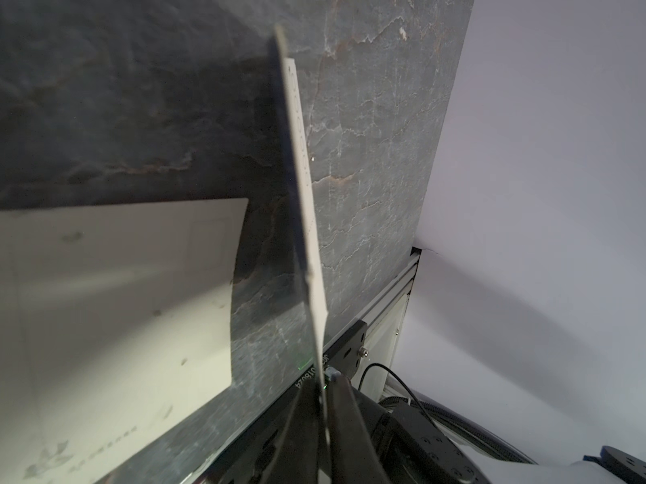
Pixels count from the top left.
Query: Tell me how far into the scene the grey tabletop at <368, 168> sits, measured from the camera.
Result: 212mm
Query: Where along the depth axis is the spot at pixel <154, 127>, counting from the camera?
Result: 80mm
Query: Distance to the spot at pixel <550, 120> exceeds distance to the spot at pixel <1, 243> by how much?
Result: 271mm
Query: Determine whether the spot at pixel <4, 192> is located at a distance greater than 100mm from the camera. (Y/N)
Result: N
